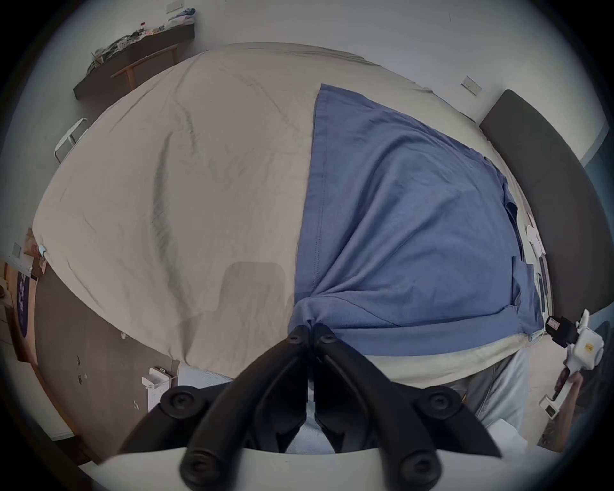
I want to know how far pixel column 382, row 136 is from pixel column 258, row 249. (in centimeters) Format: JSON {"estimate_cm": 30.4}
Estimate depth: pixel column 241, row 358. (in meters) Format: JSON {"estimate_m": 0.123}
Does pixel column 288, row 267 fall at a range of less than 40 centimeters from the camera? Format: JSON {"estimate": true}
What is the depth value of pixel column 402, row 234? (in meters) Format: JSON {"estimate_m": 0.187}
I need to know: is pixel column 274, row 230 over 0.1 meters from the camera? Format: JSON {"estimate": true}
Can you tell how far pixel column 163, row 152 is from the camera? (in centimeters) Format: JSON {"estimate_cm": 18.9}
